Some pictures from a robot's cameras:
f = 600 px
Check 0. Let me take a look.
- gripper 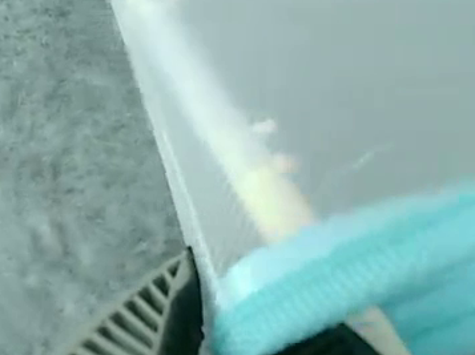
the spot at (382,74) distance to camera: 0.185m
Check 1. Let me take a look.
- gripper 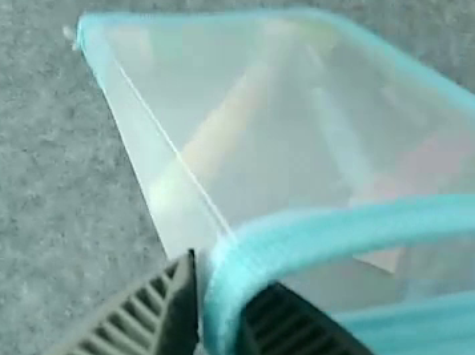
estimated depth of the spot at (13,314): 0.232m
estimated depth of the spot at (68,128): 0.246m
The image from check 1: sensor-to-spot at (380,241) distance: 0.109m
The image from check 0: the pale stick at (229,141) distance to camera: 0.170m
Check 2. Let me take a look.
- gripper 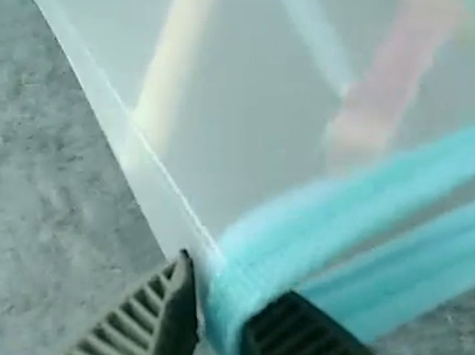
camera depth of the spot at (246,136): 0.190m
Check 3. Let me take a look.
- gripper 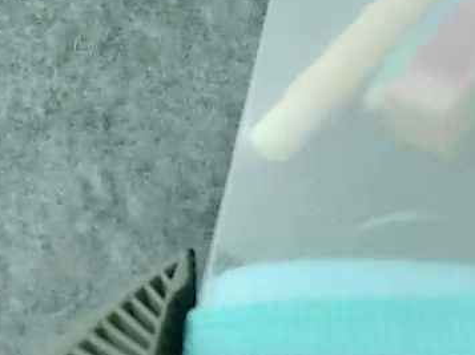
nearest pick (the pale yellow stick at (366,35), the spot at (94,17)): the pale yellow stick at (366,35)
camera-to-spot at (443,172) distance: 0.154m
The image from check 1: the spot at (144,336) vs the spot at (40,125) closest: the spot at (144,336)
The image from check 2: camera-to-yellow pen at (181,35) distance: 0.212m
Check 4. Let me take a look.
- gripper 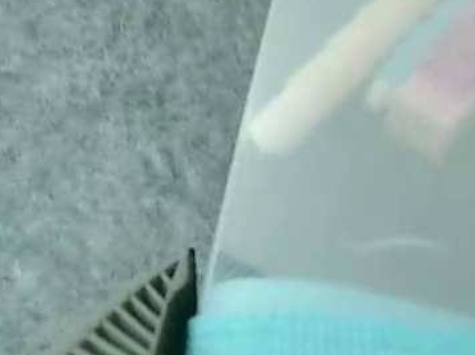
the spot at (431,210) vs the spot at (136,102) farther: the spot at (136,102)
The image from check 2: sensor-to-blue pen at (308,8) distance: 0.219m
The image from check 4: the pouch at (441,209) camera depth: 0.153m
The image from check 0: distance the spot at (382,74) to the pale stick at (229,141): 0.054m
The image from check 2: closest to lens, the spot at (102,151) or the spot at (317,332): the spot at (317,332)
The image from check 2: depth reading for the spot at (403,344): 0.190m
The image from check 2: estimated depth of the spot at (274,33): 0.214m
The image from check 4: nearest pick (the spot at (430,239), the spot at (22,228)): the spot at (430,239)
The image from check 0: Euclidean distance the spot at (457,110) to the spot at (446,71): 0.015m
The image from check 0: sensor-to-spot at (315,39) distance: 0.190m
